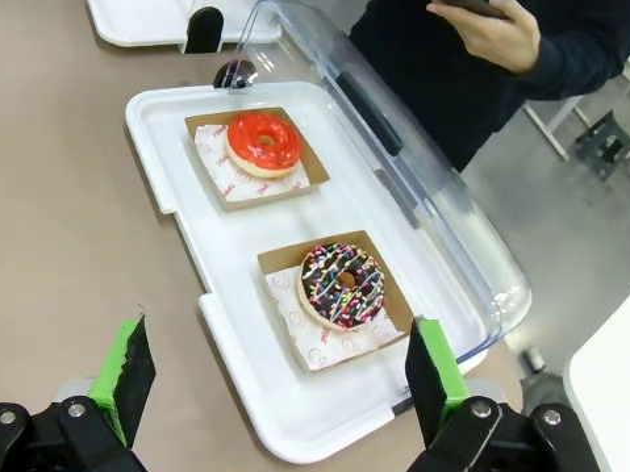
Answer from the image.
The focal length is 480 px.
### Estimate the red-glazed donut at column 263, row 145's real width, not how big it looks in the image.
The red-glazed donut at column 263, row 145: about 3.5 inches.

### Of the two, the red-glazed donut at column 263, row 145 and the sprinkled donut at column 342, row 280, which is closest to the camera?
The closer one is the sprinkled donut.

